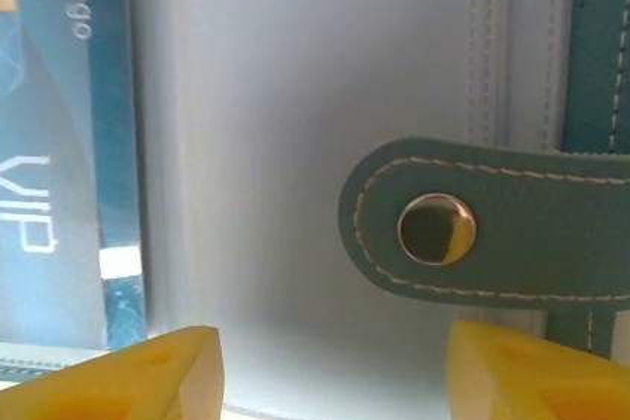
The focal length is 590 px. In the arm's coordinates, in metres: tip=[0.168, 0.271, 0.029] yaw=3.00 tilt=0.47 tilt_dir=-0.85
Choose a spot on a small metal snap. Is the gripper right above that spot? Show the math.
Small metal snap: at (435, 224)
Going straight down, the gripper lands at: (350, 331)
Offset right in the picture ≈ 0.017 m
Offset up in the picture ≈ 0.025 m
Picture right, in the arm's axes = (cos(yaw), sin(yaw)) = (cos(3.00), sin(3.00)) = (-0.990, 0.141)
Picture up, in the arm's axes = (-sin(yaw), cos(yaw)) = (-0.141, -0.990)
Move = offset right × picture right + offset up × picture up = 0.017 × (-0.990, 0.141) + 0.025 × (-0.141, -0.990) = (-0.020, -0.022) m
New position = tip + move = (0.168, 0.271) + (-0.020, -0.022) = (0.148, 0.249) m
Distance to move = √((-0.020)² + (-0.022)²) = 0.030 m
Lined up (within 0.02 m)? 0.030 ≥ 0.02, so no
